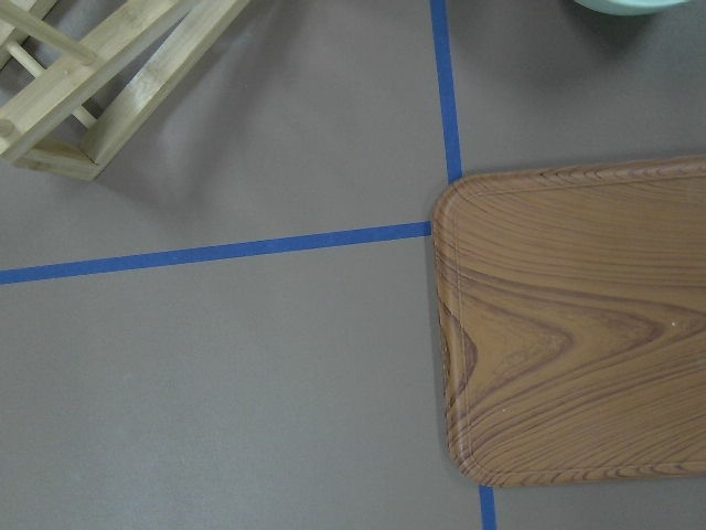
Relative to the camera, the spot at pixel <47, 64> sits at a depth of 36.2 centimeters.
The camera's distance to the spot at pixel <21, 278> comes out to 37.6 centimeters.
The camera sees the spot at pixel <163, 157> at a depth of 36.4 centimeters.
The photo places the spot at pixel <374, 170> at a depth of 35.6 centimeters.
